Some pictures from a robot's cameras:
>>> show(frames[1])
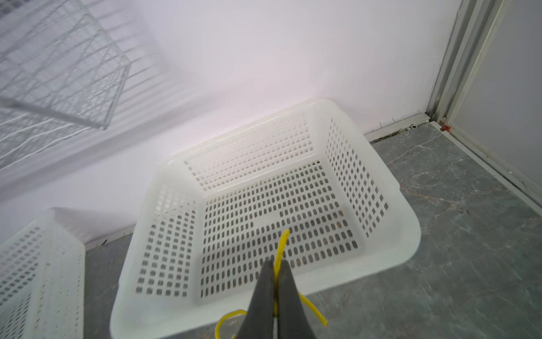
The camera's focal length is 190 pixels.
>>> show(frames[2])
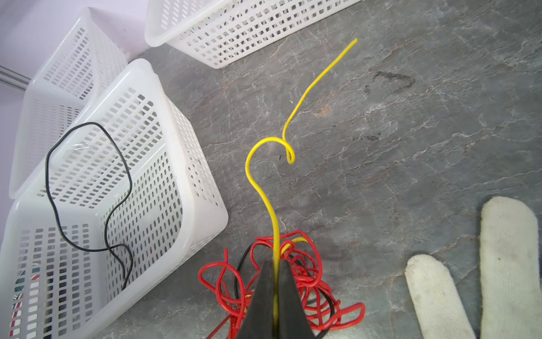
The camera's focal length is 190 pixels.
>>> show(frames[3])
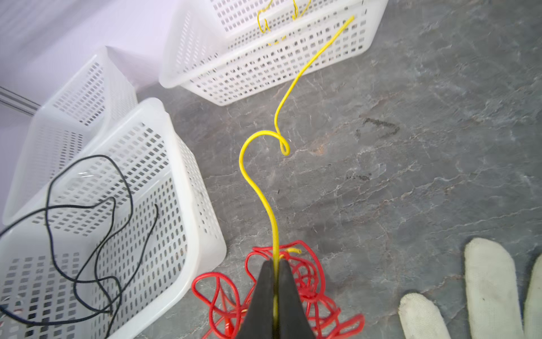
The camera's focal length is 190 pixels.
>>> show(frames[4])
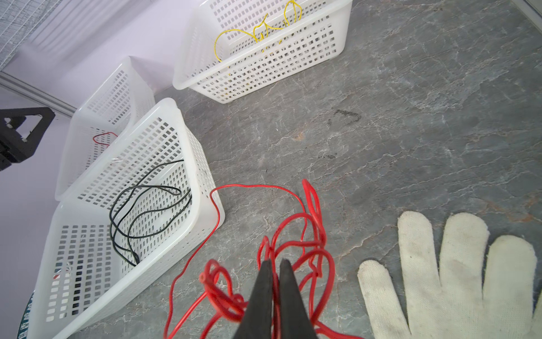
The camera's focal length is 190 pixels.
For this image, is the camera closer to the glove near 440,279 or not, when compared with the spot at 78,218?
Yes.
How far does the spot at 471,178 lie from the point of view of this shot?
Approx. 206 mm.
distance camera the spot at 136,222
Approx. 424 mm.
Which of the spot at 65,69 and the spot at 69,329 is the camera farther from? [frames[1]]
The spot at 69,329.
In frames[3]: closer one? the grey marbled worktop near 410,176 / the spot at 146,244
The grey marbled worktop near 410,176.
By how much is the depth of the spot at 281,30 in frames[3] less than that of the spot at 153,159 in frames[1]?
149 mm.
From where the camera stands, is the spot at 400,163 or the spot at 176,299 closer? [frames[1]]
The spot at 176,299.
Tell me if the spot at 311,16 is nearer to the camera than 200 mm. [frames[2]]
No.
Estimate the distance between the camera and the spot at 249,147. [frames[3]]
Approx. 312 mm.
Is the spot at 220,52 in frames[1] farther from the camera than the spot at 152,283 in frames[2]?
Yes.
